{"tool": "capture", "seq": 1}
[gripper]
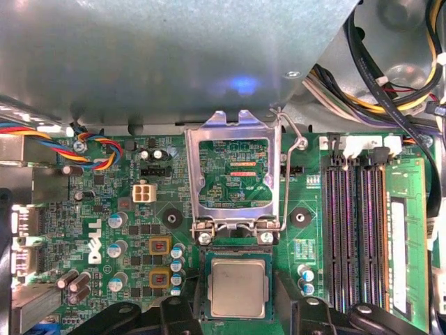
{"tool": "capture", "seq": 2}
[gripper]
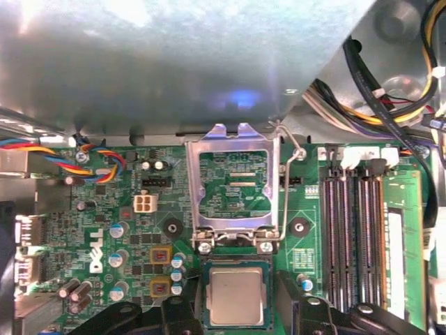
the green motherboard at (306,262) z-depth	163 millimetres
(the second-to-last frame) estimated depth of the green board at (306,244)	162 millimetres
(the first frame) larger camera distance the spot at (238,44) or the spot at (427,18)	The spot at (427,18)
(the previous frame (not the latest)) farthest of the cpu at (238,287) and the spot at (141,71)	The cpu at (238,287)
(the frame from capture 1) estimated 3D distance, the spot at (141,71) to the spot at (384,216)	144 millimetres
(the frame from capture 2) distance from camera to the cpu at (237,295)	156 millimetres
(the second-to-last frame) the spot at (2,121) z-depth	148 millimetres
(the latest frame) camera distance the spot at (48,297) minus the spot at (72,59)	81 millimetres
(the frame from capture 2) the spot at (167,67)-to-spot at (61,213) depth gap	89 millimetres
